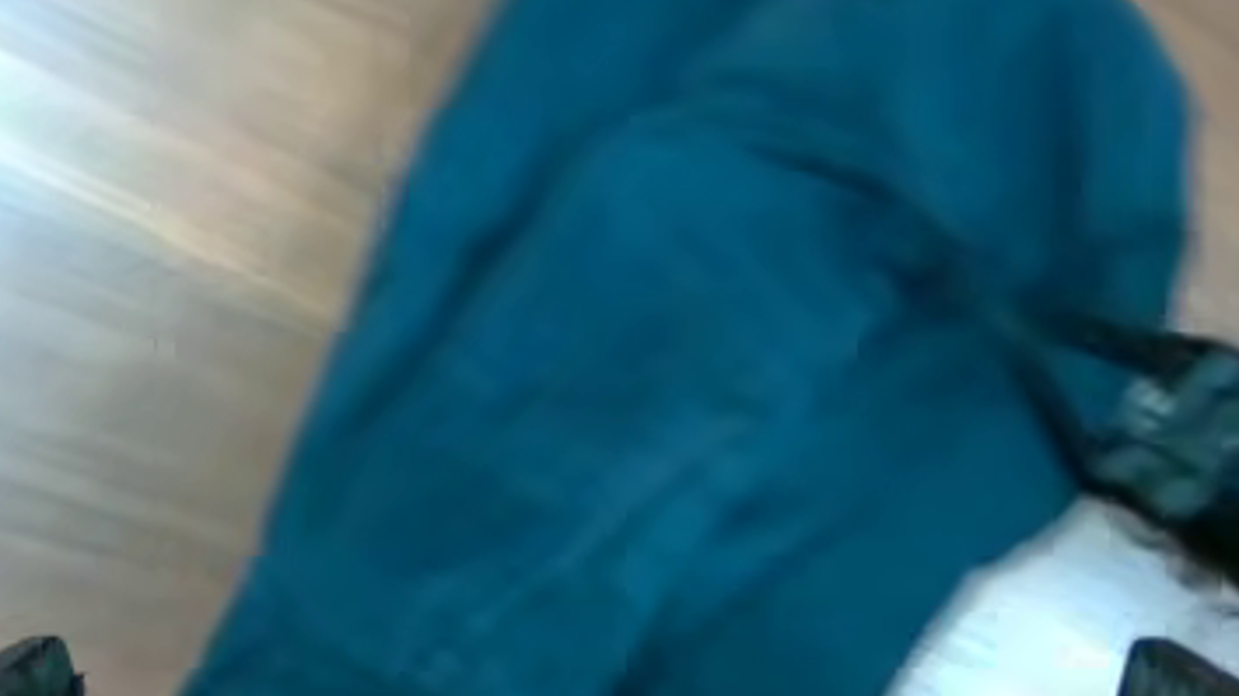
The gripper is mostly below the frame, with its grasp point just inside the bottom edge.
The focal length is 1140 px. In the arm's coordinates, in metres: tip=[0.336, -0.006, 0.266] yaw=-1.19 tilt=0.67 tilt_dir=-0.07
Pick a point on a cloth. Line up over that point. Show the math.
Cloth: pixel (670, 463)
Spot straight below the gripper: (315, 512)
Offset right in the image ≈ 0.112 m
Offset up in the image ≈ 0.016 m
Image right, in the arm's axes = (cos(yaw), sin(yaw)) = (cos(-1.19), sin(-1.19)) = (0.372, -0.928)
Image up, in the arm's axes = (-sin(yaw), cos(yaw)) = (0.928, 0.372)
Move = offset right × image right + offset up × image up = 0.112 × (0.372, -0.928) + 0.016 × (0.928, 0.372) = (0.057, -0.098) m
New position = tip + move = (0.336, -0.006) + (0.057, -0.098) = (0.393, -0.104) m
Length of the move = √(0.057² + (-0.098)²) = 0.113 m
Lined up before the move (within 0.02 m)? 0.113 ≥ 0.02, so no
